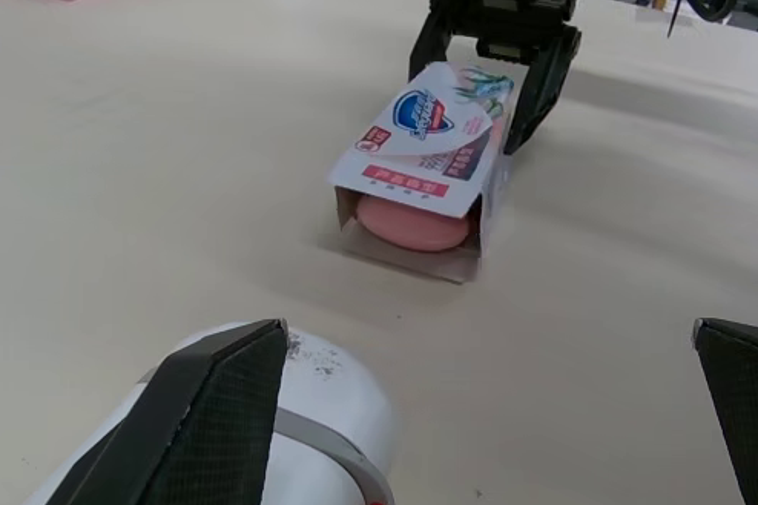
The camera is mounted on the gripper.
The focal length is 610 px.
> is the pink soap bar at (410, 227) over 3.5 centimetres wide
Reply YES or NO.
NO
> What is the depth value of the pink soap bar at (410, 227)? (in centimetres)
23.8 centimetres
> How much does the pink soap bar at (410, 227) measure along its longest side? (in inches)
1.8 inches
